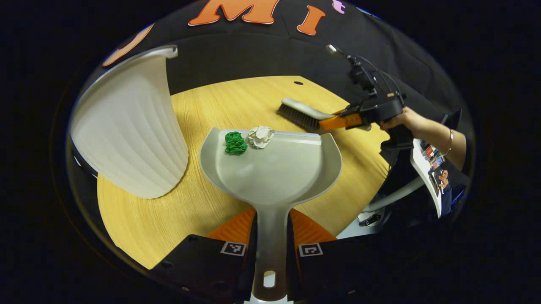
The green paper wad at 235,143 — depth? Round it. Tell me briefly. -> Close to 0.18 m.
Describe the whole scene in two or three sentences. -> A gripper at the bottom holds a pale grey dustpan over a light wooden table, with a green wad and a white wad at its far edge. On the right, a person's hand works a second gripper that holds a small brush. A white ribbed container is on the left, and large orange letters show against a dark background at the top.
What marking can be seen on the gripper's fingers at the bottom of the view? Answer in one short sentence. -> Each finger has a square black-and-white marker on it.
Give me the range from the camera to the surface at 231,201. Round it. Tell me briefly. -> Maybe 0.18 m.
From the white paper wad at 260,137, how far is the surface at 298,245? Round it. Answer in a sentence. -> That's roughly 0.15 m.
What's the distance to the white paper wad at 260,137 from the camera position? Round it. Answer in a sentence. -> I'd estimate 0.18 m.
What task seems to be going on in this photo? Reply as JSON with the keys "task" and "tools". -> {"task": "sweeping crumpled wads into a dustpan", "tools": ["dustpan", "brush"]}
